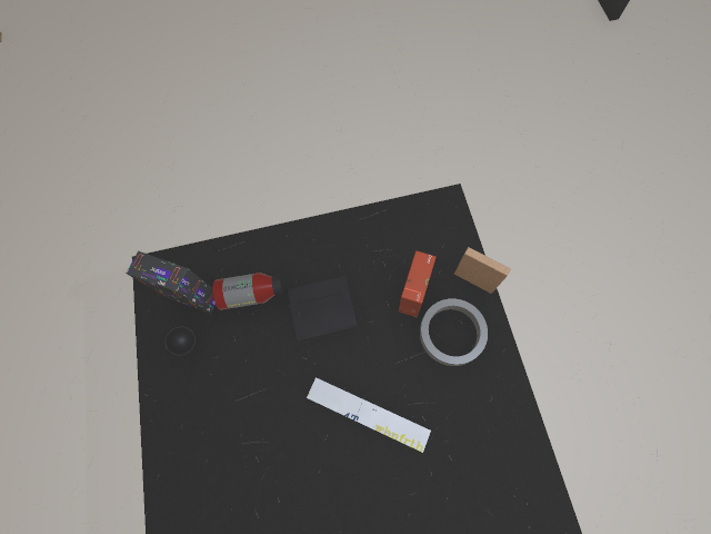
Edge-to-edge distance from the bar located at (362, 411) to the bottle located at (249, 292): 13.7 centimetres
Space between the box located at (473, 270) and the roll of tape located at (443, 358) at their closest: 3.8 centimetres
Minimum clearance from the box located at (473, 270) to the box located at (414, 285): 3.9 centimetres
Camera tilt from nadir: 20 deg
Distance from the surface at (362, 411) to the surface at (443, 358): 14.0 centimetres
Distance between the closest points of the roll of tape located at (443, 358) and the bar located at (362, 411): 9.4 centimetres
